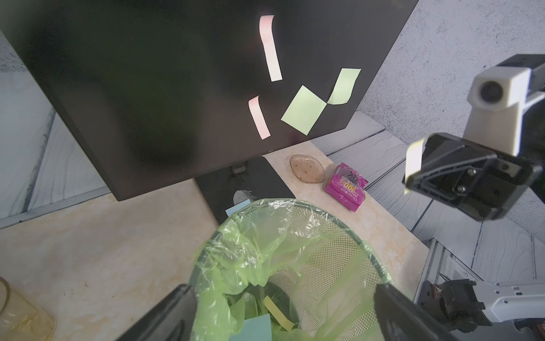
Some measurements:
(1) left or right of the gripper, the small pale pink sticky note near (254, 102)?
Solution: That's left.
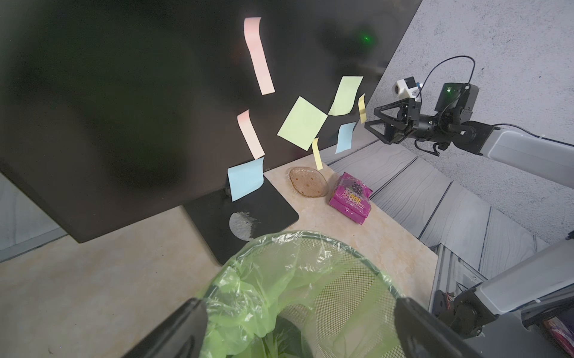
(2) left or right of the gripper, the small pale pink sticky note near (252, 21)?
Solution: That's left.
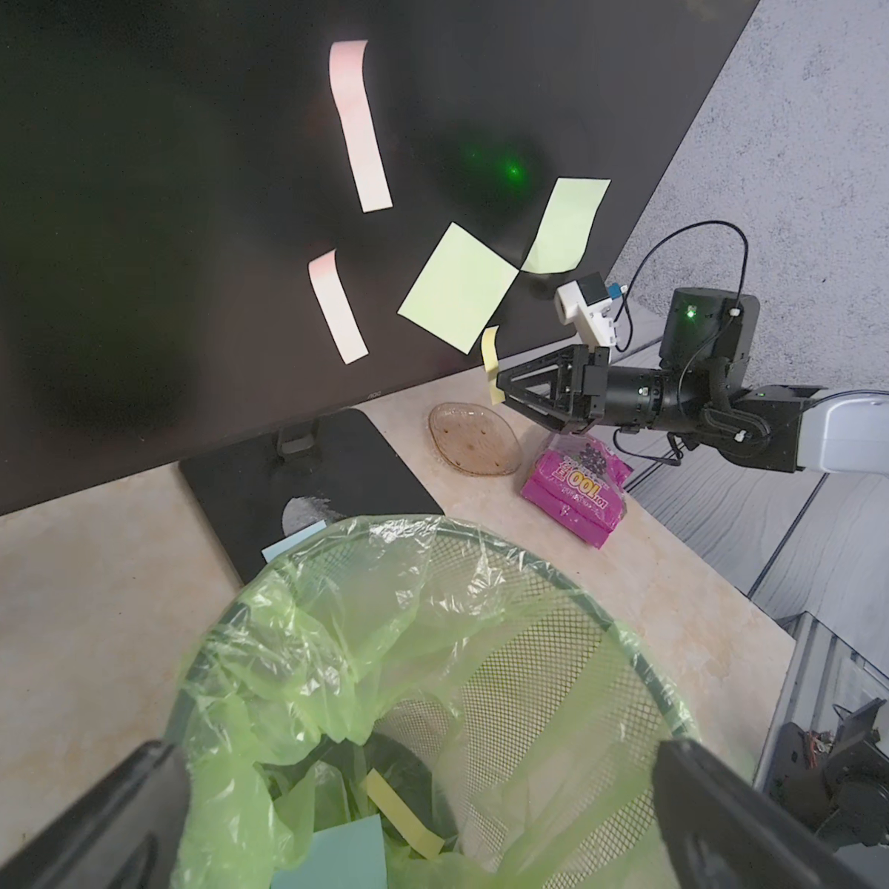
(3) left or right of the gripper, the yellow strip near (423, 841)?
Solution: That's right.
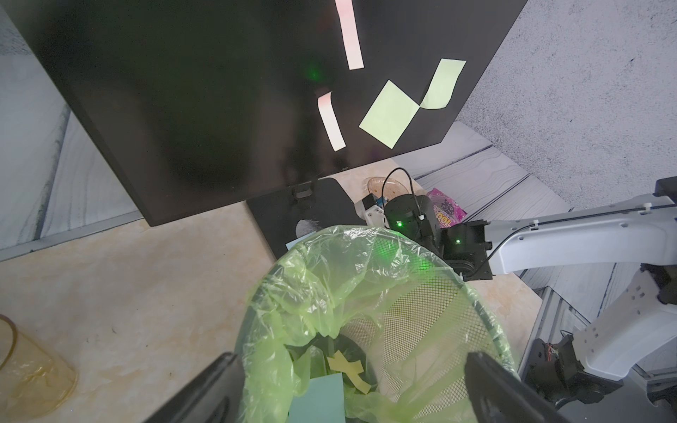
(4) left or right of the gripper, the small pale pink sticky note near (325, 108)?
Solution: That's left.
